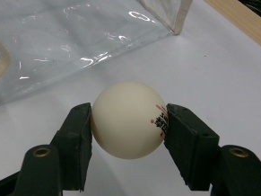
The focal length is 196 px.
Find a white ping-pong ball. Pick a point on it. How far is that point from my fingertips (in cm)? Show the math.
Where the fingertips would meet: pixel (128, 119), depth ≈ 11.2 cm
White ping-pong ball: pixel (128, 120), depth ≈ 7.6 cm
Forward = object depth - fingertip depth = 7.6 - 11.2 = -3.6 cm
Right of the fingertips ≈ -0.3 cm
Down from the fingertips ≈ -0.1 cm
Total distance = √(forward² + right² + down²) = √((-3.6)² + (-0.3)² + (-0.1)²) = 3.6 cm
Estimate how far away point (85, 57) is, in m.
0.210
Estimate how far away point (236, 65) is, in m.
0.229
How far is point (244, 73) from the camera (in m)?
0.224
